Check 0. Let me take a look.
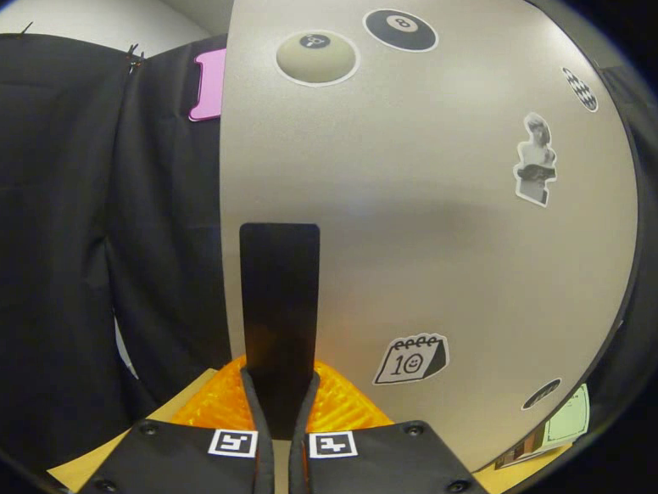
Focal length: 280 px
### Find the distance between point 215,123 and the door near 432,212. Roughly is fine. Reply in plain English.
Somewhere around 878 mm.

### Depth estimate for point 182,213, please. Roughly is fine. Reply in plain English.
810 mm from the camera.

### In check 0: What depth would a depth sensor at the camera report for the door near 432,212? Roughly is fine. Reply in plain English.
Maybe 143 mm.

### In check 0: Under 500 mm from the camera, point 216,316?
no

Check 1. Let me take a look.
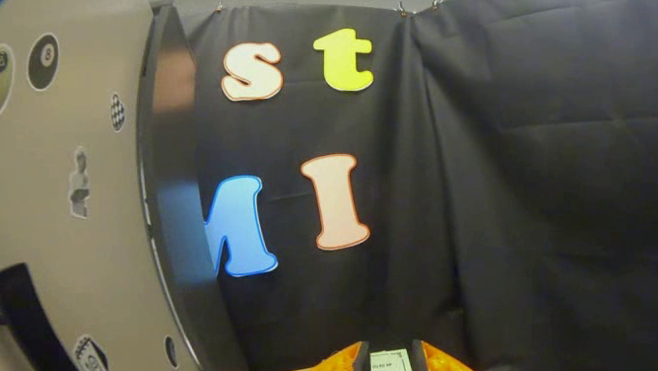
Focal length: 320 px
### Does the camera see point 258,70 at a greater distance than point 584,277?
yes

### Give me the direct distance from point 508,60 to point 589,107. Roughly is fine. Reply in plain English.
274 mm

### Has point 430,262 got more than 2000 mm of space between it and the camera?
no

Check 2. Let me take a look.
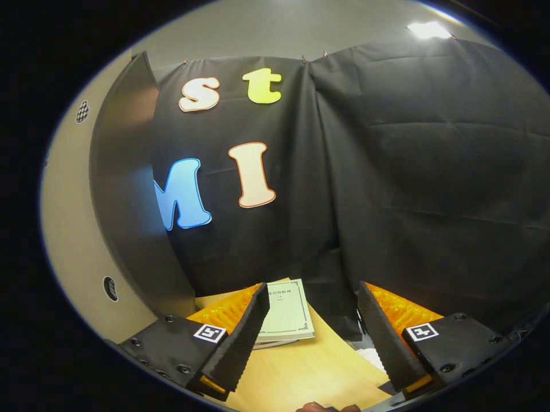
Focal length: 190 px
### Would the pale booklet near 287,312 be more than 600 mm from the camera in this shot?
no

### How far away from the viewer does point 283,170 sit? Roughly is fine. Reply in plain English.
It's roughly 797 mm from the lens.

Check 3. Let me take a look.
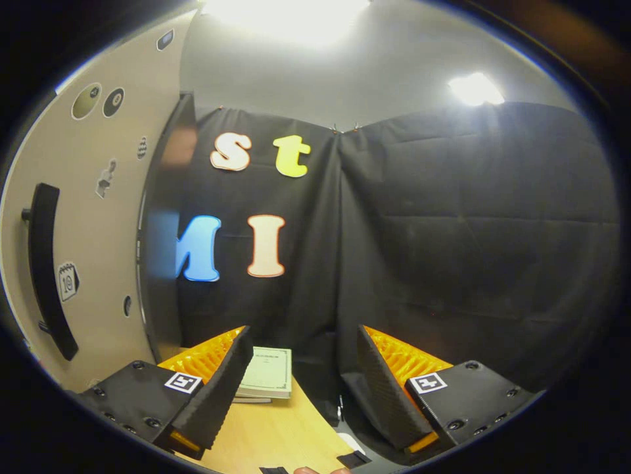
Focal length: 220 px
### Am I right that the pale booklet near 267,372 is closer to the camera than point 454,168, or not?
yes

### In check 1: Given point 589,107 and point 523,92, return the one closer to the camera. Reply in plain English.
Point 589,107 is the nearer one.

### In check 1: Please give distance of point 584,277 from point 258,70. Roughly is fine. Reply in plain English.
Approximately 1087 mm.

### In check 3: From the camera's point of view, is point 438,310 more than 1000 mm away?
no

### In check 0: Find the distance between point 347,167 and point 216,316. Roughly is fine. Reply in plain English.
I get 922 mm.

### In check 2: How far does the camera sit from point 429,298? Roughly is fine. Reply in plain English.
415 mm from the camera.

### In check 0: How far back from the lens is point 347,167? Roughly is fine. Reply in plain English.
The depth is 136 mm.

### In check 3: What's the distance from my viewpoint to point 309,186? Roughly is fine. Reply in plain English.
Close to 1003 mm.

